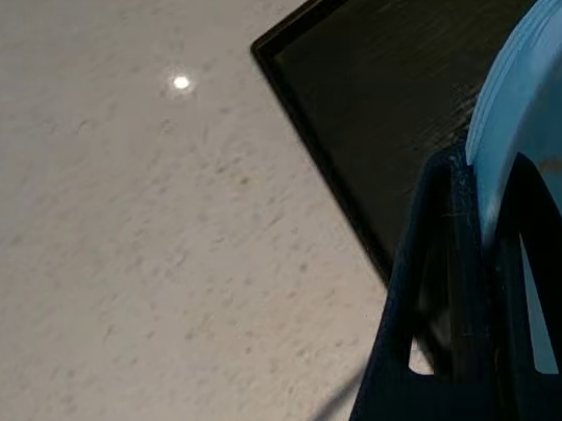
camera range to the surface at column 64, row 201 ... 15.9 in
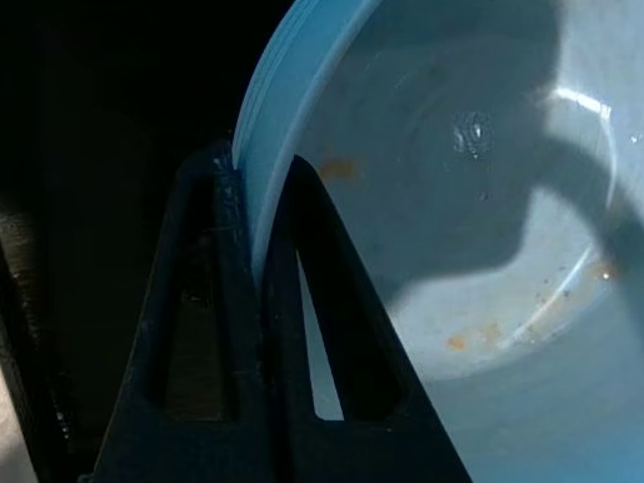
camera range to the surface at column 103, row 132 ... 7.4 in
